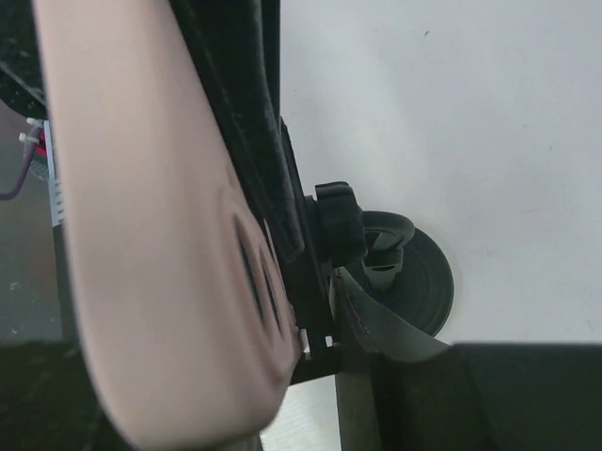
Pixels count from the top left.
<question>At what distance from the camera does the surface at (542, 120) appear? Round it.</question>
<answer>12 in</answer>
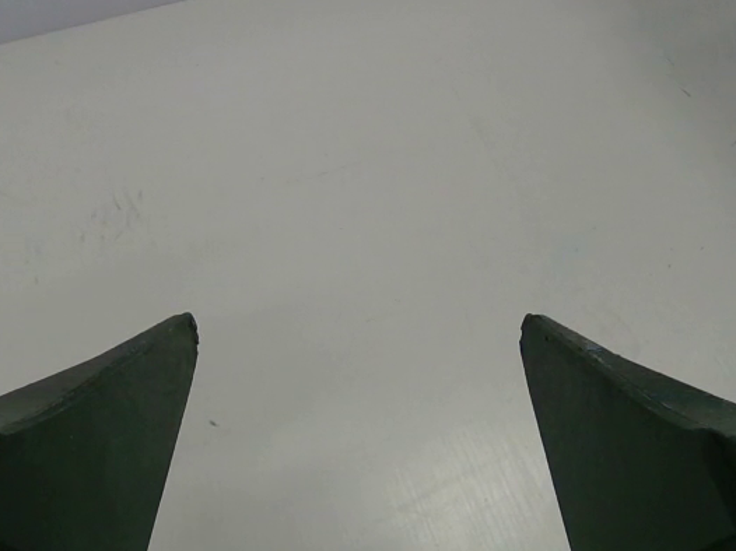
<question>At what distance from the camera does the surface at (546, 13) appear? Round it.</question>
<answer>22 in</answer>
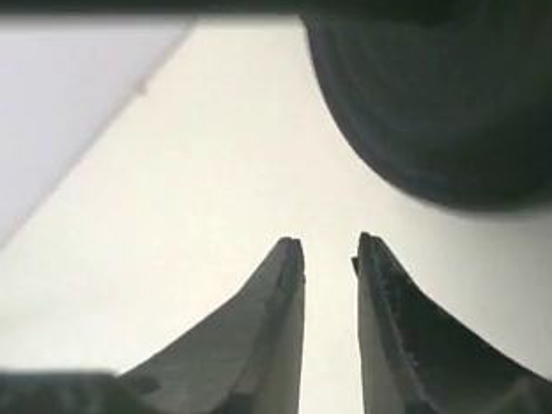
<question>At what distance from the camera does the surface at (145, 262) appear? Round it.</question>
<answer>14 in</answer>
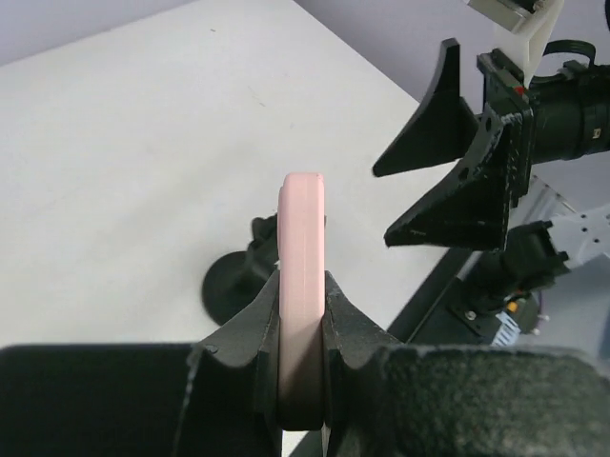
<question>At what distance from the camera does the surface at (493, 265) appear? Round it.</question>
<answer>22 in</answer>
